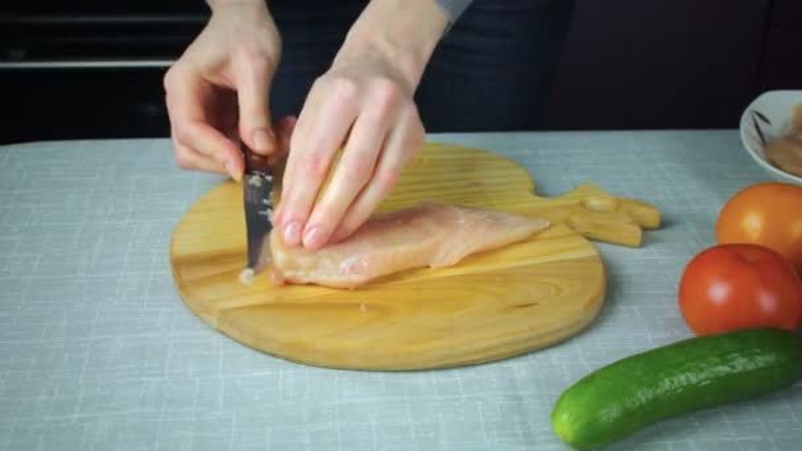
Measured from the camera, the raw chicken breast near (401,245) is 40.9 in away.
In this image, the depth of the knife is roughly 42.7 in.
The wooden cutting board has a depth from the camera of 40.3 in.
The photo places the point at (442,306) at a depth of 40.0 in.
Measured from the camera, the point at (426,351) is 38.5 in away.
In this image, the depth of the point at (385,367) is roughly 38.6 in.
The knife near (256,210) and the raw chicken breast near (401,245) sit about 4.4 in from each other.
